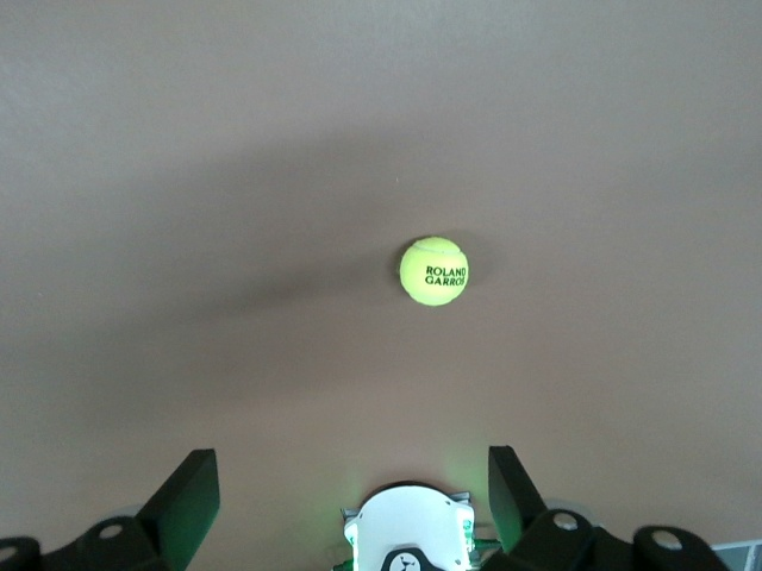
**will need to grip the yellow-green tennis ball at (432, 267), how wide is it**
About 6.6 cm

